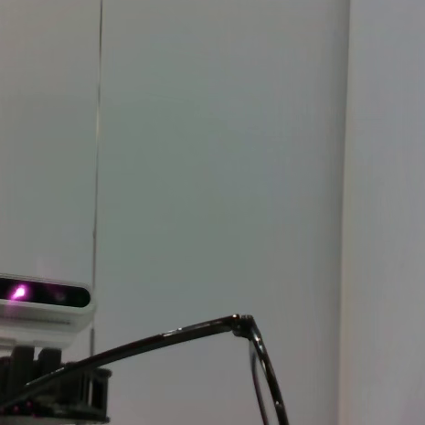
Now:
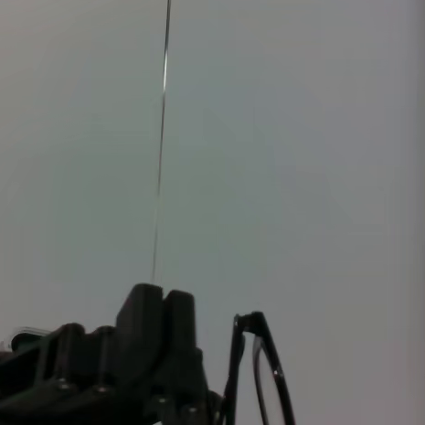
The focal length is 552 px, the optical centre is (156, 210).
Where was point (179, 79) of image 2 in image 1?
[120, 26]
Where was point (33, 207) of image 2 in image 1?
out of view
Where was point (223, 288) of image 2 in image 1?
[162, 221]
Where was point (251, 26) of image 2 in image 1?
out of view
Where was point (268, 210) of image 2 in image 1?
[201, 151]
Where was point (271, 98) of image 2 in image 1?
[206, 45]
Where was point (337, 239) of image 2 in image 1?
[261, 176]
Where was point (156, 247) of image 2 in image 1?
[102, 186]
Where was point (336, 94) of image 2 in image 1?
[265, 42]
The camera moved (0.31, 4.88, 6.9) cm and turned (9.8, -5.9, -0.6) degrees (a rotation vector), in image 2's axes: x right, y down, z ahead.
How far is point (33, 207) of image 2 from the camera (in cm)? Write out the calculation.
In image 1: out of view, so can't triangulate
Depth ~ 66.4 cm
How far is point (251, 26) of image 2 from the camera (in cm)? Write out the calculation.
In image 1: out of view, so can't triangulate
Depth ~ 69.3 cm
